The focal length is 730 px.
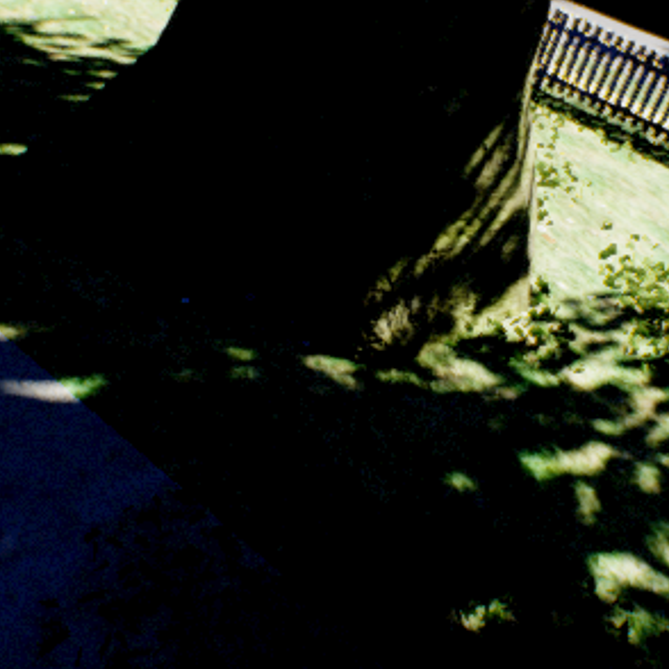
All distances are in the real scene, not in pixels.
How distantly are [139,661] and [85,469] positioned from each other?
3.40 feet

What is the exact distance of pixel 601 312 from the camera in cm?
644

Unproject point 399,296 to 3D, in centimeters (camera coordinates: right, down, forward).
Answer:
(47, -29, 501)

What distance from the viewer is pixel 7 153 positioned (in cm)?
609

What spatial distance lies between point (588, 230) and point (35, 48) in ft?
20.7

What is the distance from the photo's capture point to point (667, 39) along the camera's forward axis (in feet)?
64.2

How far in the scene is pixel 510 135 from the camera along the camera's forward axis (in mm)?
4895

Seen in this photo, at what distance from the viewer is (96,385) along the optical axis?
14.5 feet

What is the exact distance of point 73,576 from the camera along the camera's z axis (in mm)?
3534

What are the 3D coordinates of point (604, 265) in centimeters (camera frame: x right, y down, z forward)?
(279, -74, 720)

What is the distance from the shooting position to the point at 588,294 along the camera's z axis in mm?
6640

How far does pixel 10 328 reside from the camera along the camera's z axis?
4.60 m

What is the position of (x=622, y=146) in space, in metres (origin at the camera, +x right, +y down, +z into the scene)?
(4.39, -2.88, 10.39)

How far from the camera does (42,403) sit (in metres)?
4.22

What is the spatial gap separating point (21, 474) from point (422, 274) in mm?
2687

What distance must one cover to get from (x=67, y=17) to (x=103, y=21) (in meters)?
0.42

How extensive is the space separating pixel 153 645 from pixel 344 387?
197cm
